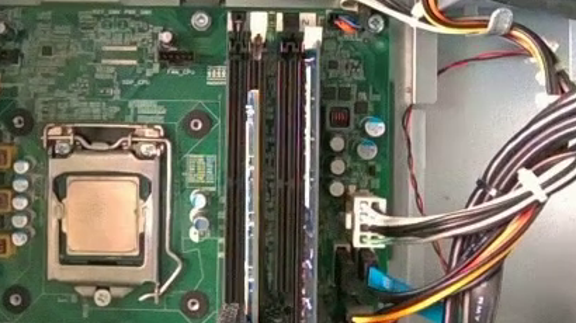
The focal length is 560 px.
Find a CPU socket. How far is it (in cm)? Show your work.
Pixel: (110, 170)
Edge pixels: (107, 125), (107, 288)
Size in the image = 288 - 125 = 163 px
Real size ≈ 6.8 cm
Distance = focal length · real size / size in the image = 560 · 6.8 / 163 = 23.4 cm
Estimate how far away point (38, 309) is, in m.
0.235
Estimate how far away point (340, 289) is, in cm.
22.1
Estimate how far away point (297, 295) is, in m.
0.214
